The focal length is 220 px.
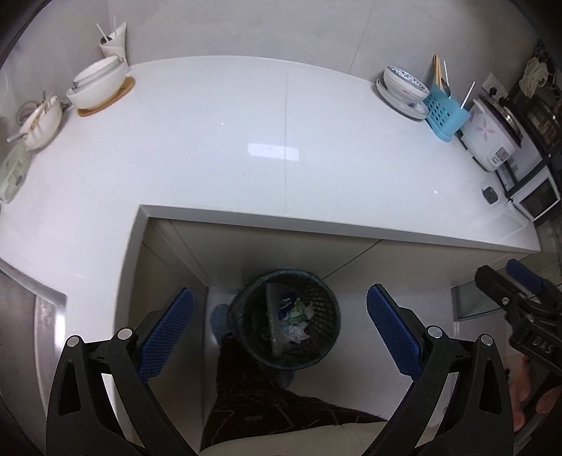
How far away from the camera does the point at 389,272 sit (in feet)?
2.018

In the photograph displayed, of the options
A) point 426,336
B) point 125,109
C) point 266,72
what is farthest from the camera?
point 266,72

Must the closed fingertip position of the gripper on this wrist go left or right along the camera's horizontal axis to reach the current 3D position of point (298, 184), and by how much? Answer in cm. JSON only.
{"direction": "right", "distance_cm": 2.9}

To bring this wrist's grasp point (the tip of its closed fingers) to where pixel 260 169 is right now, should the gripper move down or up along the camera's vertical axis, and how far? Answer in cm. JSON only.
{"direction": "up", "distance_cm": 12.4}

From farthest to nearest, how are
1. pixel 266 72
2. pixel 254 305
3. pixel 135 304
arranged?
pixel 254 305 > pixel 266 72 > pixel 135 304

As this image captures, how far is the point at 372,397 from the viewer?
0.871m

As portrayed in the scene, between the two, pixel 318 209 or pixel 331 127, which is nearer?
pixel 318 209

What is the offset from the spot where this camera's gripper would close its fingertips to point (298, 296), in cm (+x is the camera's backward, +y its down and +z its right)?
(-56.9, 18.5, 6.6)

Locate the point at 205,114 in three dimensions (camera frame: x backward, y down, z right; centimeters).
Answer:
(-35.2, -22.1, -13.9)

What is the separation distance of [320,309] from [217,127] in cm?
57.4

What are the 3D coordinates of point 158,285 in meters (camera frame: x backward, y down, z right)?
(-0.397, 0.115, -0.255)

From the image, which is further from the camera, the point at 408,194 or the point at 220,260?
the point at 220,260

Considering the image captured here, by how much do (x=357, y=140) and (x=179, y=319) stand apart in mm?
418

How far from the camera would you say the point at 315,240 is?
408 mm

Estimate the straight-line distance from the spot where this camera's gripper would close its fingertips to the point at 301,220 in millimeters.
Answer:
170

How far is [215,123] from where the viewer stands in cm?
34.4

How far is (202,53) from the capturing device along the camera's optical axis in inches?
18.61

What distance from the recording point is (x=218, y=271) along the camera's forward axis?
2.169 feet

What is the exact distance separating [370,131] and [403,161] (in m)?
0.097

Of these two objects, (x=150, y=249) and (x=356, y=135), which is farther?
(x=356, y=135)

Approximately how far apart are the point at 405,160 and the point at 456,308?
4.944ft

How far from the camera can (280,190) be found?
301 millimetres

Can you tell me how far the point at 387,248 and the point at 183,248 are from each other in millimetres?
463

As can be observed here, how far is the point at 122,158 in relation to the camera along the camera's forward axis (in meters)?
0.286

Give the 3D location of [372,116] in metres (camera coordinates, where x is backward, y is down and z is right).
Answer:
(-0.439, -0.277, 0.227)

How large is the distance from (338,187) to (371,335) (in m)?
1.052

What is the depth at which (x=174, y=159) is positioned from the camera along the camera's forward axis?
0.298 m
